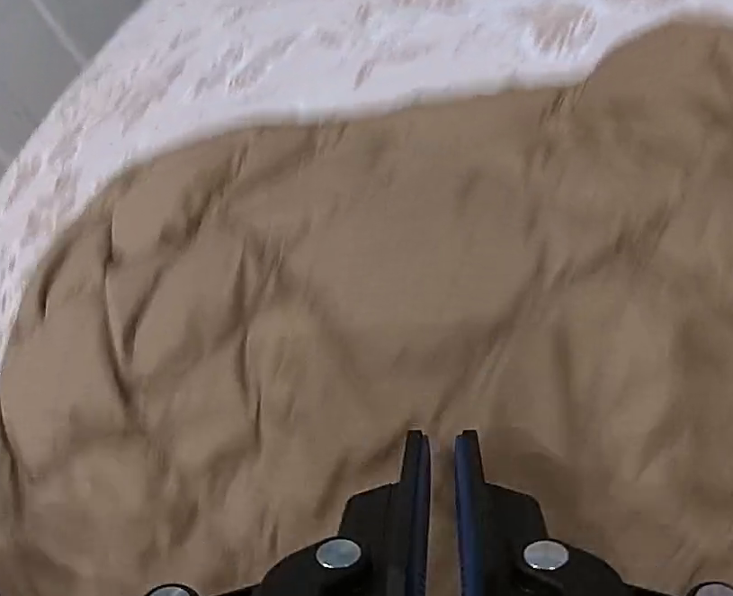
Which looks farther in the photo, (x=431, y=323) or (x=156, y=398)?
(x=156, y=398)

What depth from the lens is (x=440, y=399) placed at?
0.508 feet

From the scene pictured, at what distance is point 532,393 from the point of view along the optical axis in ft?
0.468

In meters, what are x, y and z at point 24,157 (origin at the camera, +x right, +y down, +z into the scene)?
(-0.473, -0.188, 0.633)

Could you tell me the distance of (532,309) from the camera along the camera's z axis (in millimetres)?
156

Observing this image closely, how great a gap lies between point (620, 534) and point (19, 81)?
5.232 ft

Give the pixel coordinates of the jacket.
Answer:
(576, 294)

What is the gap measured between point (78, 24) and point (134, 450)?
5.406ft

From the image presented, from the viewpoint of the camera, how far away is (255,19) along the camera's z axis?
1.820 feet

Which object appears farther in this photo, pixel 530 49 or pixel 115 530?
pixel 530 49

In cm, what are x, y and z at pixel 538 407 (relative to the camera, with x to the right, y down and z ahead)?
(4.5, 2.9, 14.0)

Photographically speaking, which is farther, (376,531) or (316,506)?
(316,506)

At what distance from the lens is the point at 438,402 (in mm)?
154

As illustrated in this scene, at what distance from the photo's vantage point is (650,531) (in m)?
0.112

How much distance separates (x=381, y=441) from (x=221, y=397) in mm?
62

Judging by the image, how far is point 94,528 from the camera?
0.178m

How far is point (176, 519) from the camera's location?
16.8 centimetres

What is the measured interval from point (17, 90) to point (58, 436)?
4.610ft
